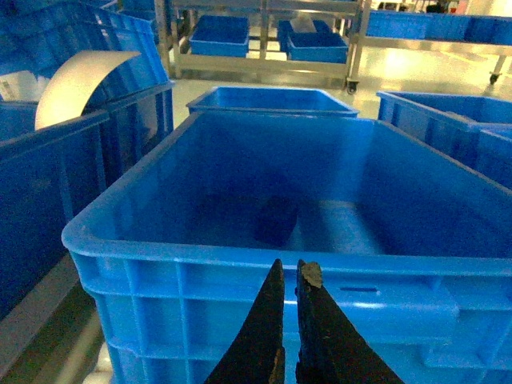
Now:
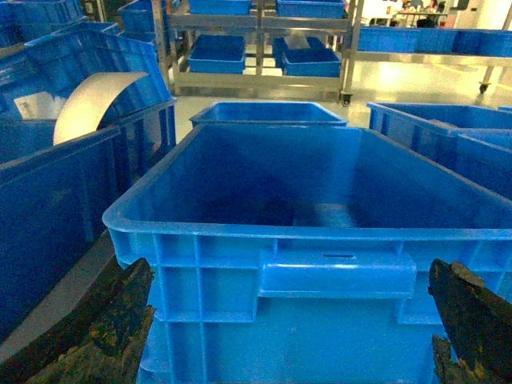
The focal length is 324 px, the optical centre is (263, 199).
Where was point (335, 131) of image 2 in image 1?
[345, 122]
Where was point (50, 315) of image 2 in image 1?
[18, 329]
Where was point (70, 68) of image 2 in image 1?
[54, 44]
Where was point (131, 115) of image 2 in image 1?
[123, 99]
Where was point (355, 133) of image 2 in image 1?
[367, 125]
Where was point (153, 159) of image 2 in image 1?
[148, 147]
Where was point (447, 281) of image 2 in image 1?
on the gripper
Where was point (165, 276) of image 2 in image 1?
[141, 306]
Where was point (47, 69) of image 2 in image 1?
[28, 45]
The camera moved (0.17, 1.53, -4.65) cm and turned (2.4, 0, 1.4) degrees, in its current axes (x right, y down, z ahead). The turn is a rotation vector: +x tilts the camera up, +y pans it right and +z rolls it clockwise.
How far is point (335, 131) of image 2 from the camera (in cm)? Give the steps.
Same point in image 1: (345, 122)
Lens distortion: small
Corrected for the turn = (345, 122) rotated by (-2.4, 0, -1.4) degrees = (343, 134)
Parallax in x = 343 - 335 = 8 px, too small to triangulate
Estimated depth ≈ 59.9 cm
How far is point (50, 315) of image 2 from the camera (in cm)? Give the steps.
Same point in image 1: (18, 329)
Lens distortion: small
Corrected for the turn = (18, 329) rotated by (-2.4, 0, -1.4) degrees = (17, 351)
Parallax in y = 351 - 315 = 36 px
Pixels from centre = 351 - 199 = 152 px
Depth = (focal length × move down - pixels from centre × move ahead) / parallax = (324 × 1.53 - 152 × (-4.65)) / 36 = (495.72 - (-706.8)) / 36 = 1202.52 / 36 = 33.4 cm
